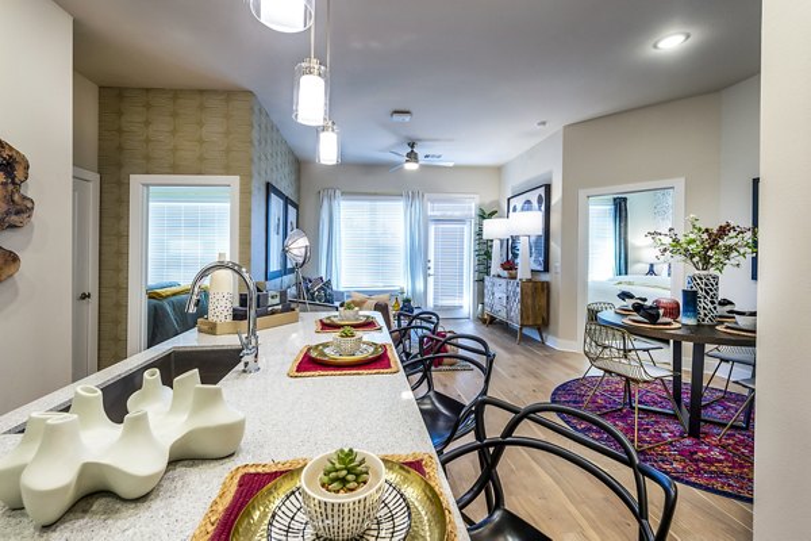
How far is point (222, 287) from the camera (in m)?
1.812
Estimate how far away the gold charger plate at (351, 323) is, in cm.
211.9
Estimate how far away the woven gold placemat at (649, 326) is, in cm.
243.4
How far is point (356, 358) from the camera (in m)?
1.405
